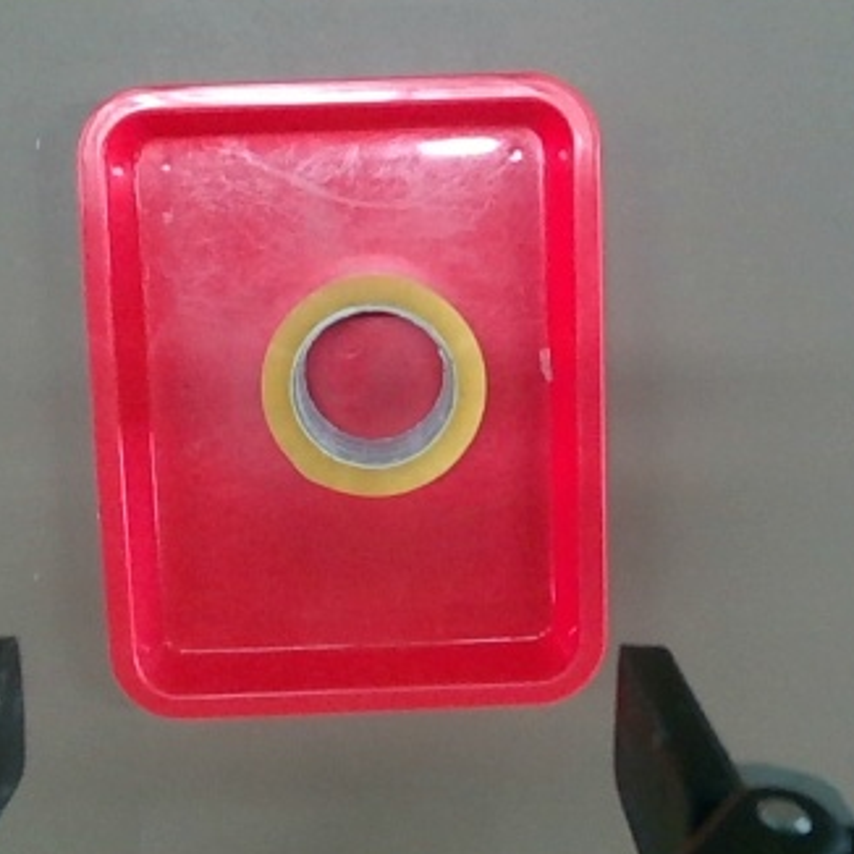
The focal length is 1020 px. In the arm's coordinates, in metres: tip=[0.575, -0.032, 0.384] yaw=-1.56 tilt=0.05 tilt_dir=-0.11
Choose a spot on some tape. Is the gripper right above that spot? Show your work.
Tape: at (399, 464)
Spot straight below the gripper: (366, 364)
Offset right in the image ≈ 0.017 m
Offset up in the image ≈ -0.044 m
Image right, in the arm's axes = (cos(yaw), sin(yaw)) = (cos(-1.56), sin(-1.56)) = (0.011, -1.000)
Image up, in the arm's axes = (-sin(yaw), cos(yaw)) = (1.000, 0.011)
Move = offset right * image right + offset up * image up = 0.017 * (0.011, -1.000) + (-0.044) * (1.000, 0.011) = (-0.044, -0.017) m
Goal = tip + move = (0.575, -0.032) + (-0.044, -0.017) = (0.531, -0.049) m
Length of the move = sqrt((-0.044)^2 + (-0.017)^2) = 0.047 m
Lined up (within 0.02 m)? 0.047 >= 0.02, so no
